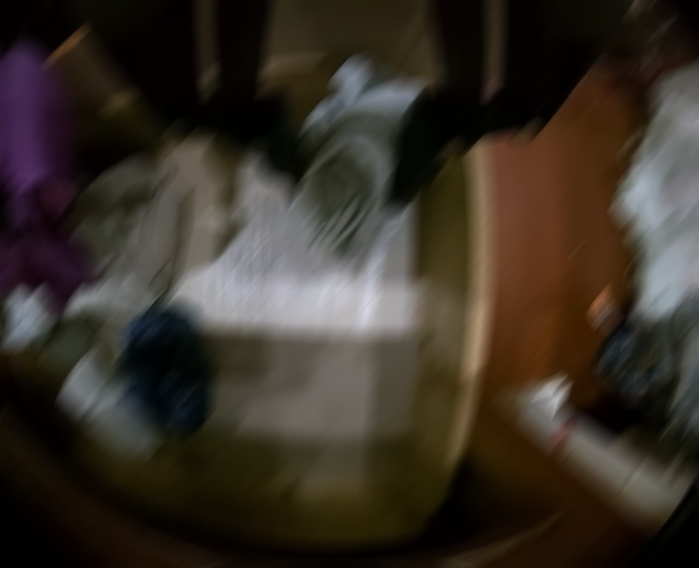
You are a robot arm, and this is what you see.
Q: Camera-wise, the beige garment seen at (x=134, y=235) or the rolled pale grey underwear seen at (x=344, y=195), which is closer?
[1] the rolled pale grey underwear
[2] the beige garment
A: 1
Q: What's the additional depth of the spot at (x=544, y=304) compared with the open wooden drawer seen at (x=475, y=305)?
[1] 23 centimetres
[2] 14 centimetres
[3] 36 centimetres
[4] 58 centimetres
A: 3
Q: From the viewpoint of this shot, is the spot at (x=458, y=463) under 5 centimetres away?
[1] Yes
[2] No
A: 2
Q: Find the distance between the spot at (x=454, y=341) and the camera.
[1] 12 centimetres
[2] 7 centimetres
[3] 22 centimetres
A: 1
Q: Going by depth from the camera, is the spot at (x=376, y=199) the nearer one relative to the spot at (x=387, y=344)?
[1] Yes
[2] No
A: 1
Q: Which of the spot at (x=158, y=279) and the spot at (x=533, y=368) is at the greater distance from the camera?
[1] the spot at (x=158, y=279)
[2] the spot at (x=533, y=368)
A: 2
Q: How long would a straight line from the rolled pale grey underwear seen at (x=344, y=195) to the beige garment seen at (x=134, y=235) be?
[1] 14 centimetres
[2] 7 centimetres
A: 1
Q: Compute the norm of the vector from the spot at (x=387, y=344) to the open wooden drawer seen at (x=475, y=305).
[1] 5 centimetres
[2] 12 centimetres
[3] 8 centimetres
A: 3
